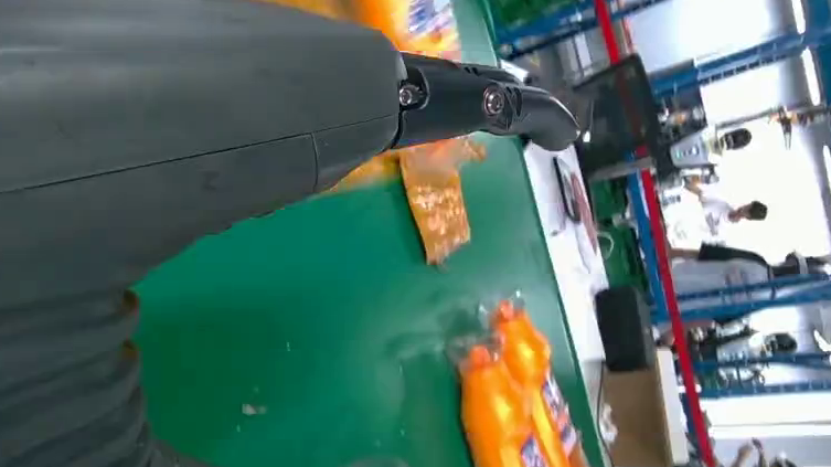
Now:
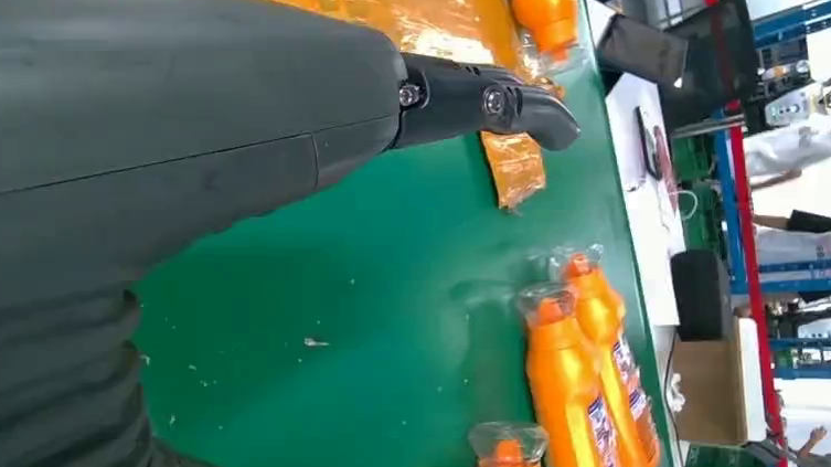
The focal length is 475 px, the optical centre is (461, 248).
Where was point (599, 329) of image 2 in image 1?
[528, 371]
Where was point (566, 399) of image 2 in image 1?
[500, 441]
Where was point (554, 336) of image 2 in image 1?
[486, 381]
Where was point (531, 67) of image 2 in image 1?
hidden
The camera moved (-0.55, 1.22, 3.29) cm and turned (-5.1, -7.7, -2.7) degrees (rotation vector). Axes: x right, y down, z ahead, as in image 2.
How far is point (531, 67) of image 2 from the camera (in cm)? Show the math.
Match in image 1: hidden, so can't triangulate
Depth by eye ≈ 58.8 cm
